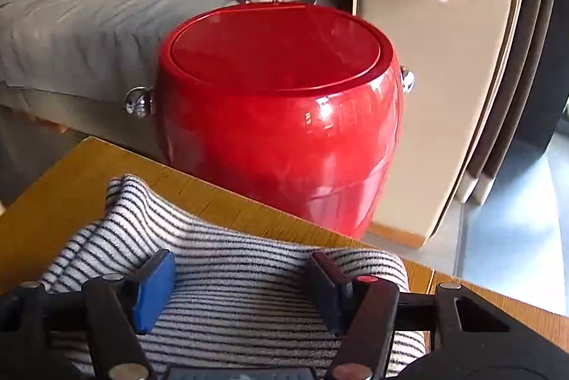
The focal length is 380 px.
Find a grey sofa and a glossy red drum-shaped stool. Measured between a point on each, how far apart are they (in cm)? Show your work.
Grey sofa: pixel (57, 21), depth: about 81.9 cm
Glossy red drum-shaped stool: pixel (277, 113), depth: about 27.3 cm
Gap in the image plane: about 59.0 cm
Depth gap = 81.9 - 27.3 = 54.6 cm
Straight-line distance = sqrt(gap in the image plane^2 + depth gap^2) = sqrt(59.0^2 + 54.6^2) = 80.4 cm
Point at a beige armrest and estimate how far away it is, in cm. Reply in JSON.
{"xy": [429, 57], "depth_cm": 47.0}
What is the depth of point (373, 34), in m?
0.337
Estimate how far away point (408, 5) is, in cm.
43.9
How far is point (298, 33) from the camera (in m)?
0.348
